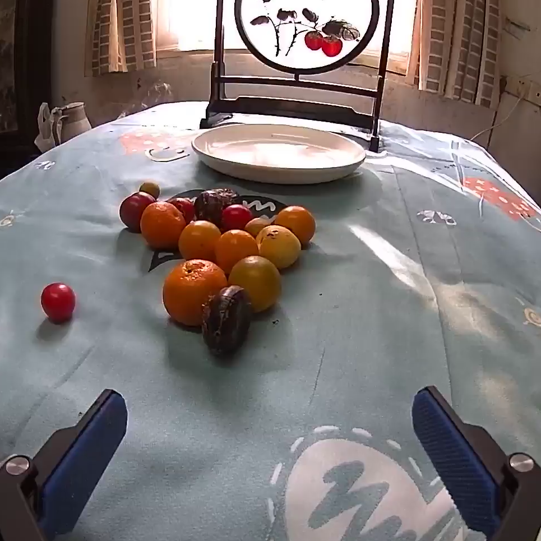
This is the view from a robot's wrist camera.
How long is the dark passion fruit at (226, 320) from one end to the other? 4.4 centimetres
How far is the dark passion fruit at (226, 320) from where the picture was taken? 19.3 centimetres
